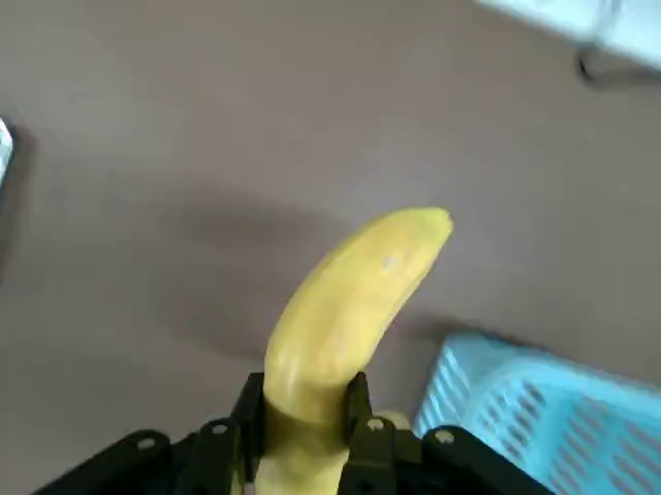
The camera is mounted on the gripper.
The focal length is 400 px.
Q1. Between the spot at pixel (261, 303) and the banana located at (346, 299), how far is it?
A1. 31.3 centimetres

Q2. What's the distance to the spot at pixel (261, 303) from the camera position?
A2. 44.1 centimetres

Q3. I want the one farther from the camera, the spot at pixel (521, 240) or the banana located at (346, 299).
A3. the spot at pixel (521, 240)

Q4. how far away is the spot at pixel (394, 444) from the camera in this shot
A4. 10.1 centimetres

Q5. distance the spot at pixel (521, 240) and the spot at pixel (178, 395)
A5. 42.1 centimetres

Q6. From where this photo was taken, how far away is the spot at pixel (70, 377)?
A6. 43.9 centimetres

